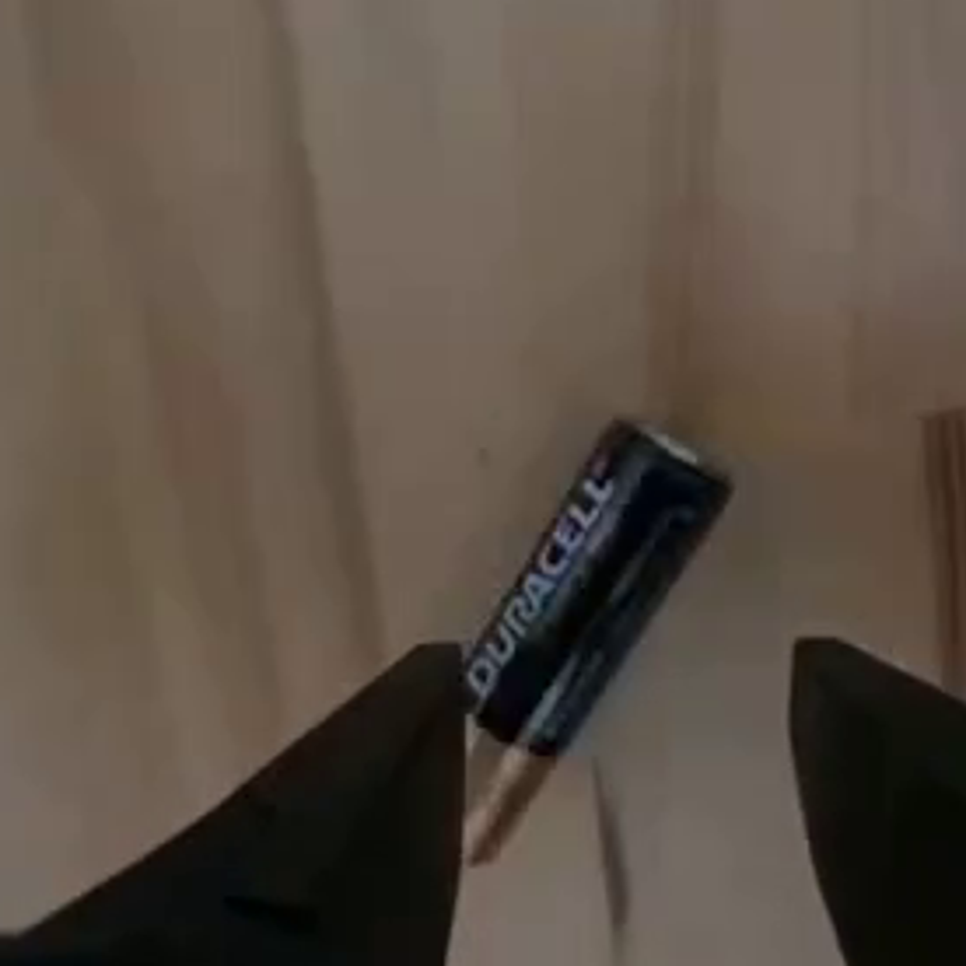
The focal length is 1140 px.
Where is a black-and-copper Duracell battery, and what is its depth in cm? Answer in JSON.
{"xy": [645, 502], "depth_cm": 11.1}
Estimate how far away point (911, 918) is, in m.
0.080
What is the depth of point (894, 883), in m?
0.083
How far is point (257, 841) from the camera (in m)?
0.067
